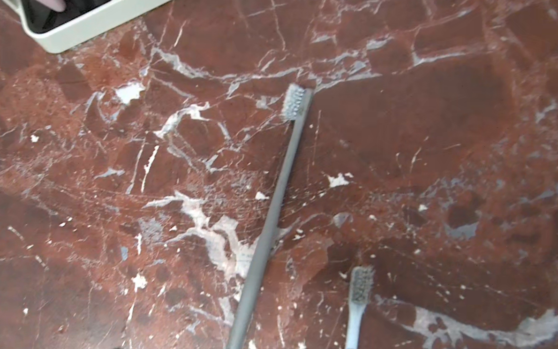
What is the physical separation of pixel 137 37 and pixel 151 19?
0.055ft

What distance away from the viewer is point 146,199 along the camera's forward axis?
0.20 meters

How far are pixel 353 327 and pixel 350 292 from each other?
0.02 meters

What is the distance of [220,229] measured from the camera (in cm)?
20.4

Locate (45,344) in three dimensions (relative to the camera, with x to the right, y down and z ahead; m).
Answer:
(-0.155, 0.105, 0.186)

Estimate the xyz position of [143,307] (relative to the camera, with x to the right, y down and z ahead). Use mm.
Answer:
(-89, 81, 193)

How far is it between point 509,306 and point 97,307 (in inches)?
9.84

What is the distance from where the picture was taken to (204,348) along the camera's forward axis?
19.0 cm

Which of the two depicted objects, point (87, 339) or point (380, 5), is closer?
point (87, 339)

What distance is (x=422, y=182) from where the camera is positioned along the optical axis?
0.700 ft

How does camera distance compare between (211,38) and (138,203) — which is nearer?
(138,203)

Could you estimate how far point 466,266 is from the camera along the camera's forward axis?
0.673ft

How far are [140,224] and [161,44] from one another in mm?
124

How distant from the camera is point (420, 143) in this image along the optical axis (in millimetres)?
218

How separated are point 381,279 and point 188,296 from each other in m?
0.12

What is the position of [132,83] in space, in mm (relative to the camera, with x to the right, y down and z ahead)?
(-109, -62, 220)

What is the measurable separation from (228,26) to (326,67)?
7.6 centimetres

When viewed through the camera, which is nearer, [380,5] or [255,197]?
[255,197]

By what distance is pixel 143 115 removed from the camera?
0.708 feet

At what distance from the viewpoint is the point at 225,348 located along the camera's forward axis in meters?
0.18

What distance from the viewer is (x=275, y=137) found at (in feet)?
0.71
